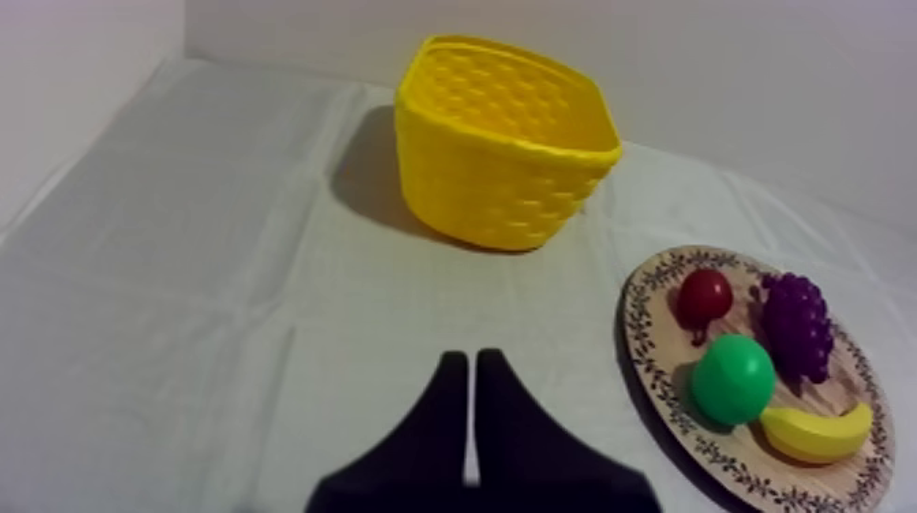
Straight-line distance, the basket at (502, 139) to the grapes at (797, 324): 31.5 centimeters.
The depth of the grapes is 40.7 centimeters.
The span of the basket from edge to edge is 17.1 centimeters.
